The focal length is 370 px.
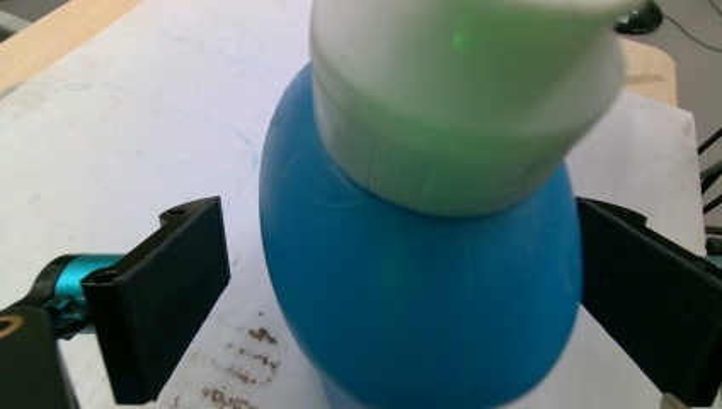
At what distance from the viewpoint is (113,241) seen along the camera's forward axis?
0.730 feet

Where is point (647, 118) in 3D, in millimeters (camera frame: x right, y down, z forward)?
(236, -71, 302)

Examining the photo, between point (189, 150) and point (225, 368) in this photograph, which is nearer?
point (225, 368)

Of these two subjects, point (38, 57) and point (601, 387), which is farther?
point (38, 57)

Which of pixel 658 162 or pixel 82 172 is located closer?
pixel 82 172

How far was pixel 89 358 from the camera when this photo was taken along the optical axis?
0.620 ft

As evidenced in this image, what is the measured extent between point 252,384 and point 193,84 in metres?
0.232

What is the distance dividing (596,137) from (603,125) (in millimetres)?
16

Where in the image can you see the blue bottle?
(421, 290)

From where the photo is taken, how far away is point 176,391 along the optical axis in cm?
18.4

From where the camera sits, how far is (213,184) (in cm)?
24.8

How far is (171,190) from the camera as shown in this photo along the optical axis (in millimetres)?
244

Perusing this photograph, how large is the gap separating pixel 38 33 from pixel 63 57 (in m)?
0.055

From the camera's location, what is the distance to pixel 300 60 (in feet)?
1.045

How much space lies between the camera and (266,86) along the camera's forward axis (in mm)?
300

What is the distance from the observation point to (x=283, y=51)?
1.061 ft

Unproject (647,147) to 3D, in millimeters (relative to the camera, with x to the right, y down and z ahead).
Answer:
(223, -44, 285)

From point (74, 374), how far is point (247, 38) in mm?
279
